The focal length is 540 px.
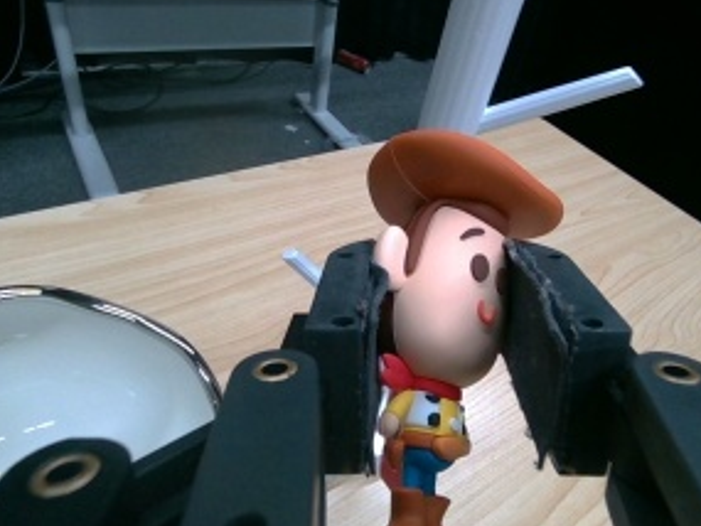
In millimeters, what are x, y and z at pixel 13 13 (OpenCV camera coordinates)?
(-943, -703, 1559)

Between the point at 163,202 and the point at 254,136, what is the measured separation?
134.3 centimetres

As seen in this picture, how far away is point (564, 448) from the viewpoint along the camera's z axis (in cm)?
7.6

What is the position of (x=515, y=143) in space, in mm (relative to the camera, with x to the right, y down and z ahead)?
(183, -132, 578)

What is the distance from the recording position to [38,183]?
4.631 ft

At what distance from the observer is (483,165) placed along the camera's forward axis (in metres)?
0.093

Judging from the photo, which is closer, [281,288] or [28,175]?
[281,288]

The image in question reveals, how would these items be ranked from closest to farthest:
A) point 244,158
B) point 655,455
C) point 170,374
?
point 655,455 → point 170,374 → point 244,158

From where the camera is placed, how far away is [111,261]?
365 millimetres

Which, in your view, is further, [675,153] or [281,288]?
[675,153]

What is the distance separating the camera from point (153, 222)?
0.398 m

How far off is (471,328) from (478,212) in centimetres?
2.3

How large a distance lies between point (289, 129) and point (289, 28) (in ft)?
1.019

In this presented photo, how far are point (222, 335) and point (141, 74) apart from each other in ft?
5.941

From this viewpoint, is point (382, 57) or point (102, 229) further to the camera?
point (382, 57)

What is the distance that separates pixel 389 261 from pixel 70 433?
0.196m

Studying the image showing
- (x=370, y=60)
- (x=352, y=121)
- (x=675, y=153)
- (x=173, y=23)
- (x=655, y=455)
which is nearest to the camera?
(x=655, y=455)

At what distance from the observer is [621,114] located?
963 millimetres

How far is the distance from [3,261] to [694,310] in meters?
0.501

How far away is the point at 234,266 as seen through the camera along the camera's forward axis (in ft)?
1.238

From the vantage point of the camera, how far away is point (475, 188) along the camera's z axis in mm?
96

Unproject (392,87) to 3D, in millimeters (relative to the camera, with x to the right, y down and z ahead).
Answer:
(173, -714, 2150)

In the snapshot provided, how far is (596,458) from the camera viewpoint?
7.6 cm
